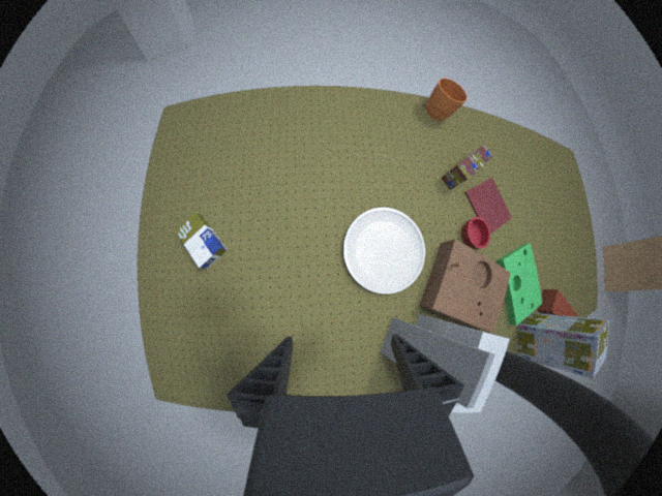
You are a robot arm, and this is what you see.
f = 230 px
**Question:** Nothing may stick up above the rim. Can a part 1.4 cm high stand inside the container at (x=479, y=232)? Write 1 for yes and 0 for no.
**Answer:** 1

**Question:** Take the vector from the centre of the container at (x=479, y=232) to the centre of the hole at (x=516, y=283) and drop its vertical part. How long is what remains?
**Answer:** ~15.5 cm.

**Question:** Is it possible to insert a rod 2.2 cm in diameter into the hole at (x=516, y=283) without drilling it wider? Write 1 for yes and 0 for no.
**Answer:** 1

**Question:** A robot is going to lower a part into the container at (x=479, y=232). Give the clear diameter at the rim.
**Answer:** ~5.3 cm.

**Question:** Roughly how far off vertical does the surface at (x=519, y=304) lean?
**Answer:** ~86 degrees.

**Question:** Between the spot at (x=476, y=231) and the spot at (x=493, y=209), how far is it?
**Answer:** ~8.2 cm.

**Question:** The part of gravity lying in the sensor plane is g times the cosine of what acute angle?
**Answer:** ~81 degrees.

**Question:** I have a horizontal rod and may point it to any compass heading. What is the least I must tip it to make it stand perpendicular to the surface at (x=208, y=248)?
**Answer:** ~89 degrees.

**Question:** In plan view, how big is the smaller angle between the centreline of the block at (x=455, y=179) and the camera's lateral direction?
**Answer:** ~37 degrees.

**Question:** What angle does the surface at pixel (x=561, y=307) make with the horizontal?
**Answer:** ~0 degrees.

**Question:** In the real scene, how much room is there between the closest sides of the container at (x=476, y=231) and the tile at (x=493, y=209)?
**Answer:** ~0.7 cm.

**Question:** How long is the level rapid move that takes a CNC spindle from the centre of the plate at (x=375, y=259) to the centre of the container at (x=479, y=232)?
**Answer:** ~19.5 cm.

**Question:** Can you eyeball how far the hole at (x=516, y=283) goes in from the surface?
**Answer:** ~2.1 cm.

